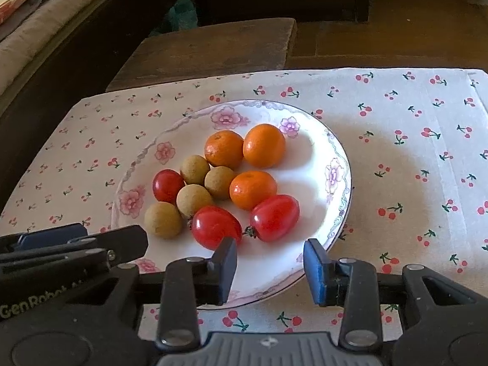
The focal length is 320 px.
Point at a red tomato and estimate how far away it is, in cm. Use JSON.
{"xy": [213, 222], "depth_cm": 20.4}
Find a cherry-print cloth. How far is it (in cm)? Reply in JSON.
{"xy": [450, 192], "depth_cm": 21.3}
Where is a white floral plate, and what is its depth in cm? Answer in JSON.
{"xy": [313, 171], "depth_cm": 23.7}
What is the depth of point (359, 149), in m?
0.257
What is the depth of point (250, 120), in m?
0.274
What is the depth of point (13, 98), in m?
0.348
